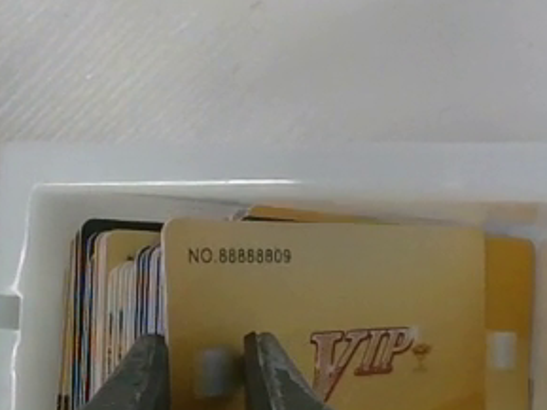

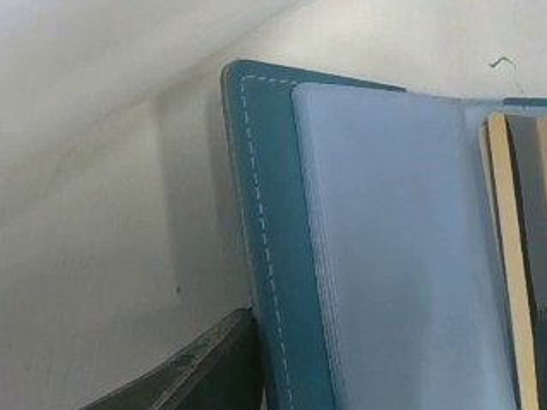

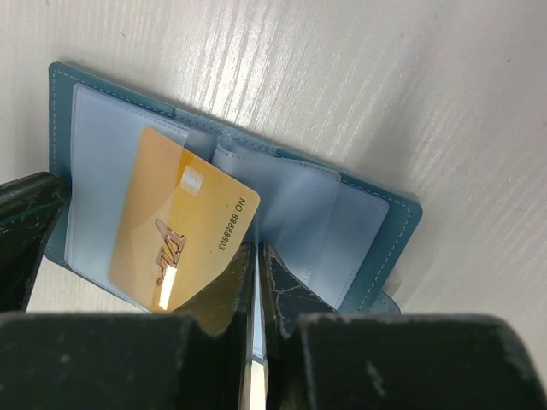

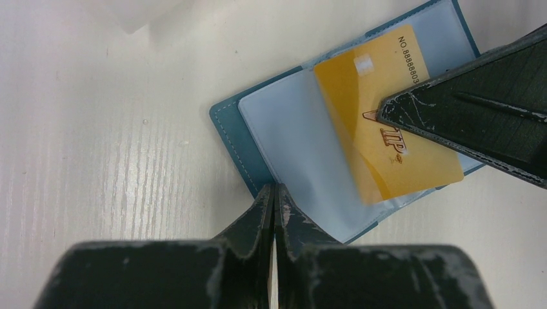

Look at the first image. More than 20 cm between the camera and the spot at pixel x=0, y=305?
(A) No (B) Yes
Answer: A
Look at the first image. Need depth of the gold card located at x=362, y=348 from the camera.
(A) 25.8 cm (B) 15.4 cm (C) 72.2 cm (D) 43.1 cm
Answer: B
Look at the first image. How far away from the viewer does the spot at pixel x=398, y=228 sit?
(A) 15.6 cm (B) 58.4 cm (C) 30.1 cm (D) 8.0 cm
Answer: A
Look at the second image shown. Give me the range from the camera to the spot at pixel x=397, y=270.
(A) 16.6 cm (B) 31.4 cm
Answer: A
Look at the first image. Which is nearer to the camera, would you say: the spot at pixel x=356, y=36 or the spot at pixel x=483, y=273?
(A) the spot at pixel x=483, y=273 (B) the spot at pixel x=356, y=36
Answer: A
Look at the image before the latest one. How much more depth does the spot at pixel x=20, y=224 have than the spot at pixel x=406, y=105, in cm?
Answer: 2.1 cm
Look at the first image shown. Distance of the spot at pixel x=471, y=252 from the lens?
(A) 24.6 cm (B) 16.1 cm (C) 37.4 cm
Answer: B
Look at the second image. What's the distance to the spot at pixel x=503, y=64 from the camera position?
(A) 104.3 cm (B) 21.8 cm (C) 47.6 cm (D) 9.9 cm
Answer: B
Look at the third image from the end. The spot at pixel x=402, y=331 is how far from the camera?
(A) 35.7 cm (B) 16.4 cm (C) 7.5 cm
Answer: B
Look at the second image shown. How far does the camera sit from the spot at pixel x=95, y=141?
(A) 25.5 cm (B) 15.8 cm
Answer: B
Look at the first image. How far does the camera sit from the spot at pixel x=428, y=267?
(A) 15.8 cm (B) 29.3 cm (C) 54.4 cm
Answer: A
